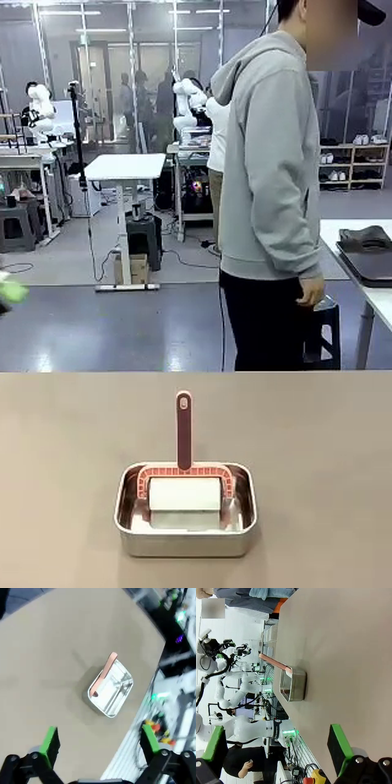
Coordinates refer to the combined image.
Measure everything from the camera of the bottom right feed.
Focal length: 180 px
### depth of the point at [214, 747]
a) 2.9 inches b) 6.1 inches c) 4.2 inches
c)

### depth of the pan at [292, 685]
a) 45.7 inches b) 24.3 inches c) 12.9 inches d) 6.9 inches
b)

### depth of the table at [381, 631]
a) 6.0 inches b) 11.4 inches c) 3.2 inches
b)

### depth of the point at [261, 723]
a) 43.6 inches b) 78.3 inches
a)

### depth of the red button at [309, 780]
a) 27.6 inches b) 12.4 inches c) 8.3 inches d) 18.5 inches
a)

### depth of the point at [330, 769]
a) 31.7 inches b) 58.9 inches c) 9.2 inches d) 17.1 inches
d)

